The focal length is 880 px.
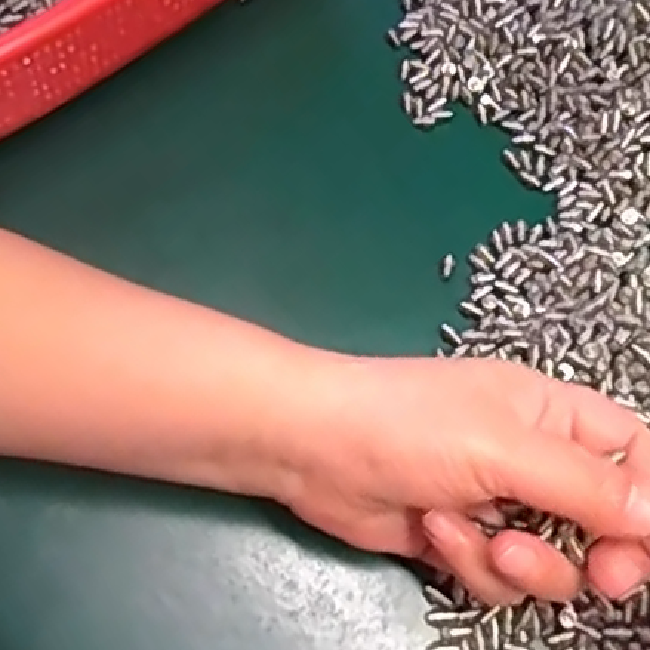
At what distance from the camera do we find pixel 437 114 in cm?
38.8

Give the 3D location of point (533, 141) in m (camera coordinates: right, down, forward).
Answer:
(0.093, -0.082, 0.381)

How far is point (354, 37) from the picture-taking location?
40.4cm

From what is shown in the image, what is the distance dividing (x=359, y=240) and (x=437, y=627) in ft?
0.496

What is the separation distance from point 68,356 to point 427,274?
0.153 metres

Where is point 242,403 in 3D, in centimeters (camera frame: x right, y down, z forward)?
(-2.5, 2.2, 26.8)

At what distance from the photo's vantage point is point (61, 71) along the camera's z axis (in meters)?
0.363

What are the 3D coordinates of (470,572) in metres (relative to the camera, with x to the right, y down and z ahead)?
(0.044, 0.073, 0.275)

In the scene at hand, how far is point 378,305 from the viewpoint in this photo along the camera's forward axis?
35.9cm

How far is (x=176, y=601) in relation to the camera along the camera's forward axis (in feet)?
1.011

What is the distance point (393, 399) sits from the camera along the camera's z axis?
0.878ft

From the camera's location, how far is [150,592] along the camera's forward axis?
12.20 inches

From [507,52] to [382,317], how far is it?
0.464 feet

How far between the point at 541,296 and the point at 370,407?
4.51 inches

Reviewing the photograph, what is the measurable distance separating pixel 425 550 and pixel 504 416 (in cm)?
5.8

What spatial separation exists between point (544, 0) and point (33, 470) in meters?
0.295

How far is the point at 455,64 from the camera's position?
396 millimetres

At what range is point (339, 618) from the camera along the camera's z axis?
1.015 ft
